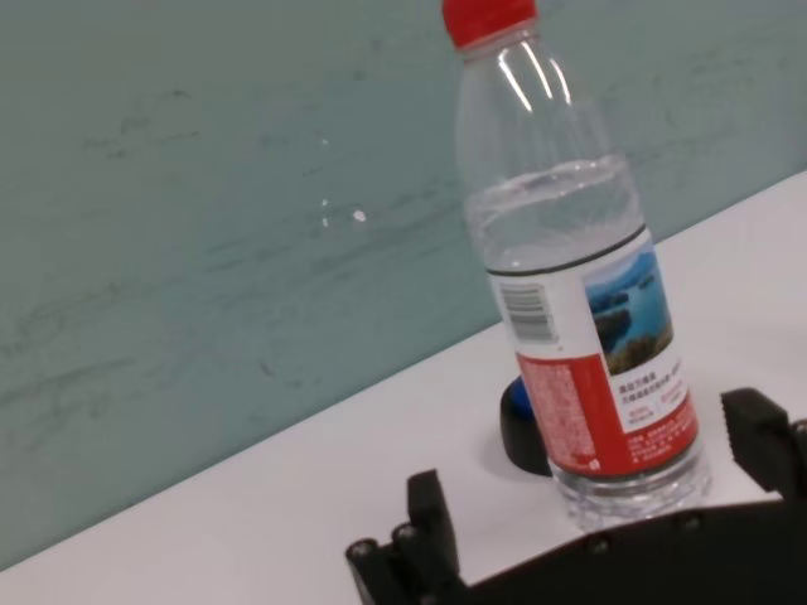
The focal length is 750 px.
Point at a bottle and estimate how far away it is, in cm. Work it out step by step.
Pixel: (561, 238)
Edge pixels: (491, 279), (646, 227)
Apparent size = √((646 - 491)² + (279 - 227)²) = 163 px
True size ≈ 6.1 cm
Depth = focal length × true size / apparent size = 750 × 6.1 / 163 = 28.1 cm
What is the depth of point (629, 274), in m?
0.279
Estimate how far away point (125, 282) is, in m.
0.499
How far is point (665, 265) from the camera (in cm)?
62.3
